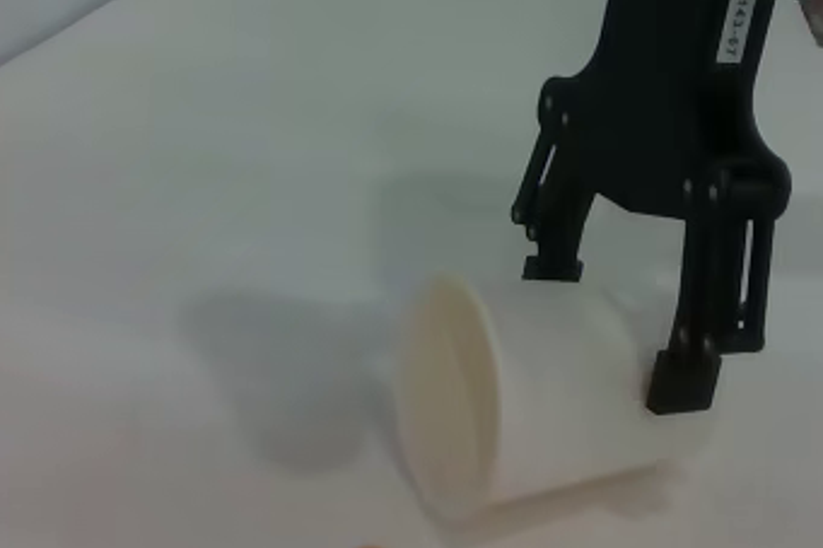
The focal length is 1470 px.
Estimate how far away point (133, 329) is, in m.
0.515
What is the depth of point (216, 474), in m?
0.449
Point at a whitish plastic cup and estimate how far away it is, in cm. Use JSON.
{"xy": [517, 389], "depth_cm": 41.0}
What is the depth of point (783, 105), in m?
0.707
